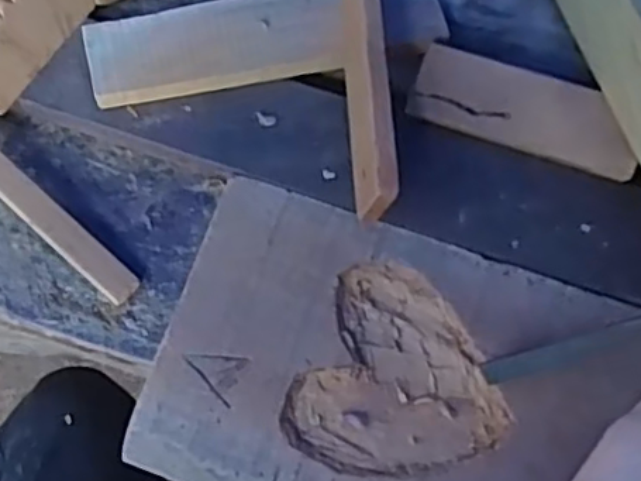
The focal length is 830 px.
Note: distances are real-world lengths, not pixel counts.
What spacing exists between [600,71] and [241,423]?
0.247 metres

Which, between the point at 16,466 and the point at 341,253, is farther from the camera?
the point at 16,466

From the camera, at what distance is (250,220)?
418 millimetres

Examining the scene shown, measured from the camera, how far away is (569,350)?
1.380 feet

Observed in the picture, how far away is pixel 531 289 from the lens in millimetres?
427

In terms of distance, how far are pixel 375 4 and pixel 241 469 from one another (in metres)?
0.226

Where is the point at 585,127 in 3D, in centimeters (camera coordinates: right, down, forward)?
(12.7, -5.6, 44.3)

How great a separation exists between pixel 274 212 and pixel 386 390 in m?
0.102

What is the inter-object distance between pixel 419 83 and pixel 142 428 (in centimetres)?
22.1

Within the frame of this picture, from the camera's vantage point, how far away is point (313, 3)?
0.446 meters

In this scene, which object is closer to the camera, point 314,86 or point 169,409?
point 169,409

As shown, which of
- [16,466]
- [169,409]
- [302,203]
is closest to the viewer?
[169,409]

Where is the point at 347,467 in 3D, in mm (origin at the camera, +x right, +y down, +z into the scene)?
(11, 104, 390)

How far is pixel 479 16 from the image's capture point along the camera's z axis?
473 millimetres

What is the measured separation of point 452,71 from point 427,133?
3.3cm

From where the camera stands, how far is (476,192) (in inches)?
17.32

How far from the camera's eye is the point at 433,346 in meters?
0.417

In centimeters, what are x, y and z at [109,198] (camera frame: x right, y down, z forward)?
(-11.2, -2.2, 42.8)

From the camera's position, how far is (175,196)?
1.425ft

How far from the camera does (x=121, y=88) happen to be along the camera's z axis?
16.53 inches

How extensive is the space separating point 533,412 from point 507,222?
9.2cm

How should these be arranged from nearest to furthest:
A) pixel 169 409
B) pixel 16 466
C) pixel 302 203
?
pixel 169 409 → pixel 302 203 → pixel 16 466
